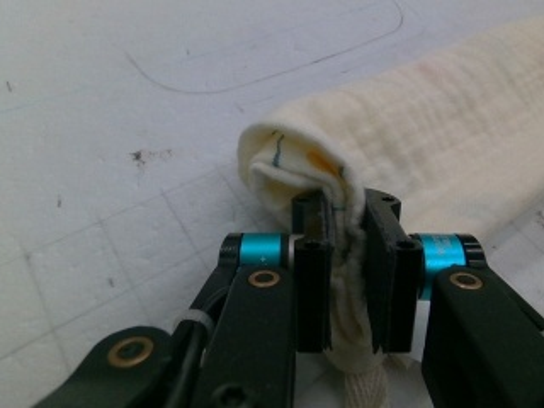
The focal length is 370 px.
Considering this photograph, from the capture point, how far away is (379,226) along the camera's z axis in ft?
0.262

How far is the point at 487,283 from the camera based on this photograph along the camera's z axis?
0.065m

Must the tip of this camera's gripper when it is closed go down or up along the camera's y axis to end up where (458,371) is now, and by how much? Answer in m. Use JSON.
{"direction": "down", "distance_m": 0.021}

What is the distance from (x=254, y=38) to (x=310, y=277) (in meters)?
0.134

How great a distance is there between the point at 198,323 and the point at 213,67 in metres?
0.121

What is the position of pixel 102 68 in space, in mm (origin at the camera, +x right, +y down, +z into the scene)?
(-66, -53, 151)

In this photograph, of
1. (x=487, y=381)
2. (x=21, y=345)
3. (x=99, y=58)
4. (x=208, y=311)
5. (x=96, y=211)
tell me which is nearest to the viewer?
(x=487, y=381)

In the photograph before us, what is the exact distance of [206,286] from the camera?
7.6 centimetres

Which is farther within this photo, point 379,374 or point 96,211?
point 96,211

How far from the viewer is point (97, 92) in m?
0.144

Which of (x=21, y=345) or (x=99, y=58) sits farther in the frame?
(x=99, y=58)

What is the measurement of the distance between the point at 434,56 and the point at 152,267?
12.2cm

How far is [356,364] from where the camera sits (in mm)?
82

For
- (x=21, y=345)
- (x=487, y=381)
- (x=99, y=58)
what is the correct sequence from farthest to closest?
(x=99, y=58)
(x=21, y=345)
(x=487, y=381)

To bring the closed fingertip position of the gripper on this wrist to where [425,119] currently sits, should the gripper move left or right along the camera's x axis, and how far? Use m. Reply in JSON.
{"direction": "right", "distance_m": 0.029}

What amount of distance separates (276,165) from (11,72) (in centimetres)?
11.6

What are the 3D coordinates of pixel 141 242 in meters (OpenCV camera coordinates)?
(-0.038, 0.011, 0.113)

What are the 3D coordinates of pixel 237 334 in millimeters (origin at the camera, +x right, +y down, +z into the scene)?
(-5, 20, 57)

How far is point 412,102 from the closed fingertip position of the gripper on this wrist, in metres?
0.046

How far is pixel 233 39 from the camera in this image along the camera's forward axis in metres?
0.170

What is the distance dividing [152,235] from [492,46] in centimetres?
14.6

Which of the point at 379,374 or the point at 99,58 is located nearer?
the point at 379,374

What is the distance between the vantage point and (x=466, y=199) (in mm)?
106

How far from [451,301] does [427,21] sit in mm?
187

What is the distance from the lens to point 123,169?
12.6 centimetres

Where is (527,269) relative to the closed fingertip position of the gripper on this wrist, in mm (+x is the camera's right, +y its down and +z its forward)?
(67, 15, 5)

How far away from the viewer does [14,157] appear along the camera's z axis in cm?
12.5
